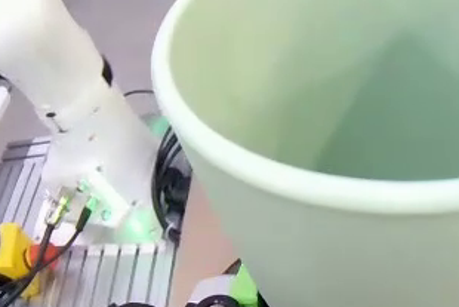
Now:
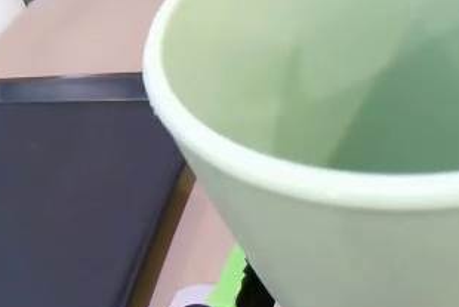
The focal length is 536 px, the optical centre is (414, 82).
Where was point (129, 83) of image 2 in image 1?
hidden
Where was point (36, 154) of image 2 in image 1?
out of view
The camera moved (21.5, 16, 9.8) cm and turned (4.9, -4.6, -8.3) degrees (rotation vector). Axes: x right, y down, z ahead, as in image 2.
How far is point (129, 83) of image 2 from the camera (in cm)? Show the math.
In image 1: hidden, so can't triangulate
Depth by eye: about 31.8 cm
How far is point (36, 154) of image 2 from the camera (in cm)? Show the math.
In image 1: out of view, so can't triangulate
Depth by eye: about 28.2 cm
